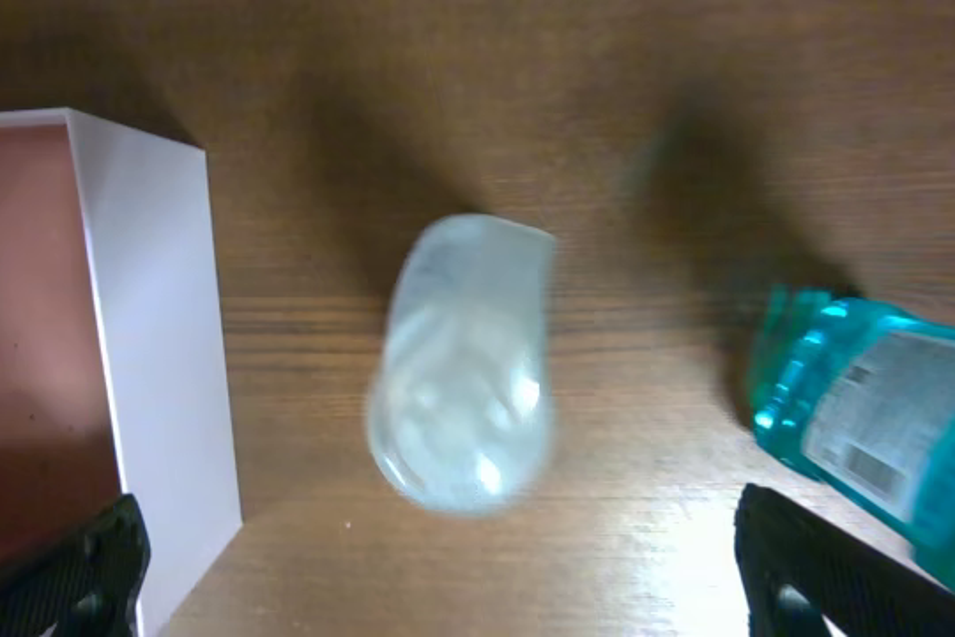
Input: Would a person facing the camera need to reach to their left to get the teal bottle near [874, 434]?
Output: Yes
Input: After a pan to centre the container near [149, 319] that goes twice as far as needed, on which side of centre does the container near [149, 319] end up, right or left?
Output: Right
